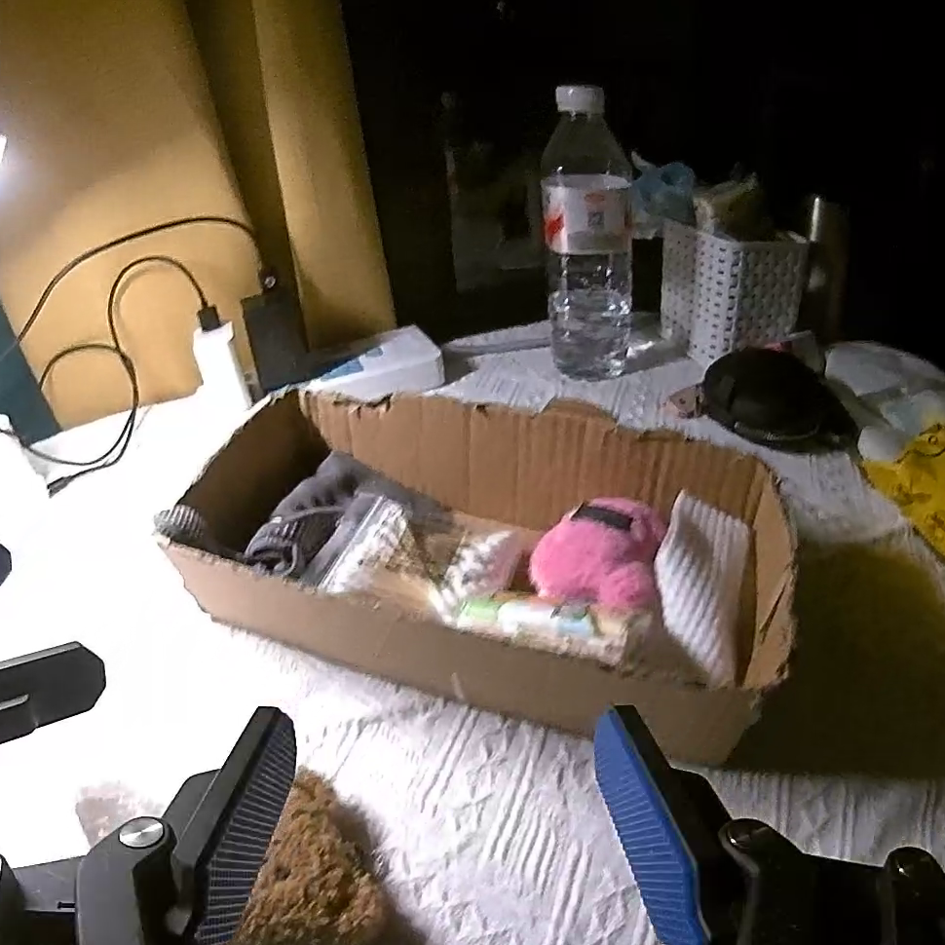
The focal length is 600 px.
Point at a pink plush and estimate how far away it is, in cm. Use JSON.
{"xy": [585, 559], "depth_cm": 23.0}
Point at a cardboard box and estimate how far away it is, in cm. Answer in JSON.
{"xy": [499, 463], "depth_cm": 30.2}
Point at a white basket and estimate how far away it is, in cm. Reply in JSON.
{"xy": [726, 295], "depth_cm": 38.8}
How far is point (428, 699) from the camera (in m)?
0.252
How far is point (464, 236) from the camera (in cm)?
53.3
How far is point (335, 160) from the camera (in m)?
0.338
